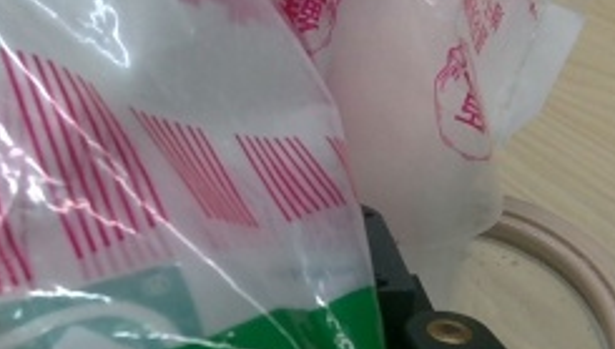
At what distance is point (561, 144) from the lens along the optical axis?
279 millimetres

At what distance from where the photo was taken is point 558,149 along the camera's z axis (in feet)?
0.909

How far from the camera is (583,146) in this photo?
10.88 inches

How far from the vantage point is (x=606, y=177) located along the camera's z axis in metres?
0.262

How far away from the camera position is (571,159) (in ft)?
0.891

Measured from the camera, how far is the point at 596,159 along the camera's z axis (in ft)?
0.885

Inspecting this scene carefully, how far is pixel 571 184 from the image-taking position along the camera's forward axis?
0.856 ft

